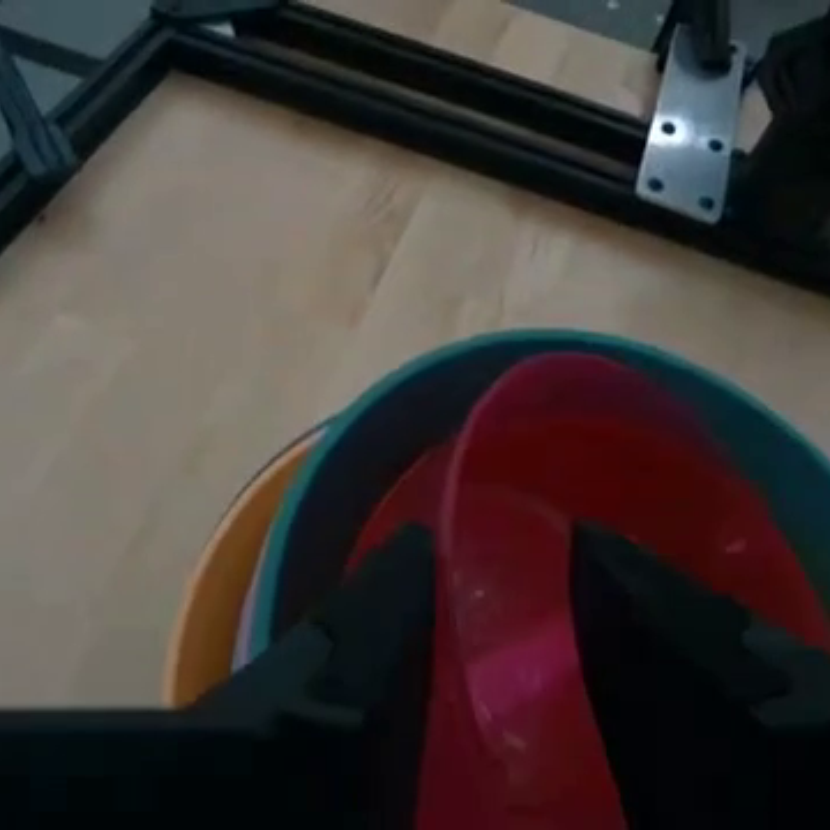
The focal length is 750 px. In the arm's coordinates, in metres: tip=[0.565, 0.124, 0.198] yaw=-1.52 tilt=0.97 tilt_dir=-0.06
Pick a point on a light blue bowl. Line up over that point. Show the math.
Light blue bowl: at (406, 413)
Where the gripper would land: (386, 784)
Offset right in the picture ≈ -0.011 m (as if seen from straight overhead; perspective puts the point's pixel right of the landing spot)
Offset up in the picture ≈ 0.054 m
Picture right, in the arm's axes = (cos(yaw), sin(yaw)) = (cos(-1.52), sin(-1.52)) = (0.051, -0.999)
Picture up, in the arm's axes = (-sin(yaw), cos(yaw)) = (0.999, 0.051)
Move = offset right · picture right + offset up · picture up = -0.011 · (0.051, -0.999) + 0.054 · (0.999, 0.051) = (0.053, 0.014) m
New position = tip + move = (0.565, 0.124) + (0.053, 0.014) = (0.618, 0.138) m
Length of the move = √(0.053² + 0.014²) = 0.055 m
Lined up before the move (within 0.02 m)? 0.055 ≥ 0.02, so no
